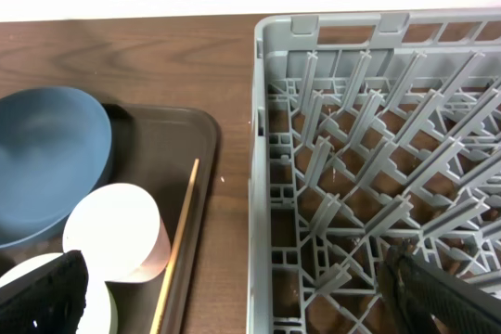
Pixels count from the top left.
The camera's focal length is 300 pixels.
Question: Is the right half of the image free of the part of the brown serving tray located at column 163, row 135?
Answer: yes

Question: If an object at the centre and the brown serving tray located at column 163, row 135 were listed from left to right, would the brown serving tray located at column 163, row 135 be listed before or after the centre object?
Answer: before

